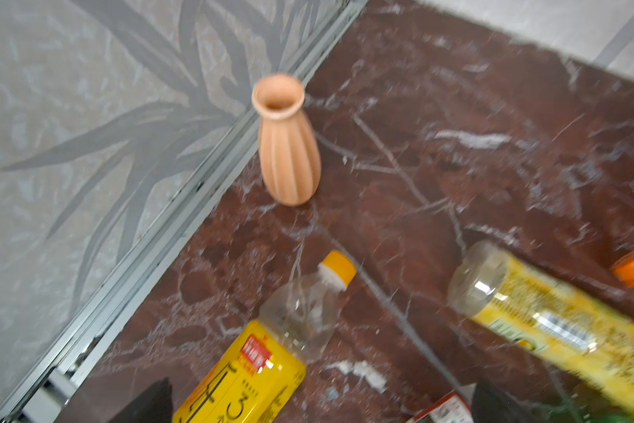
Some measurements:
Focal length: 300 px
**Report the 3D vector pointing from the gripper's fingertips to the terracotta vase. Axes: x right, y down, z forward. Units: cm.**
(-2.6, -11.3, 15.4)

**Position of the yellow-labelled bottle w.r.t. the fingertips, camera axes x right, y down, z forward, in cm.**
(-5.9, 6.5, 12.0)

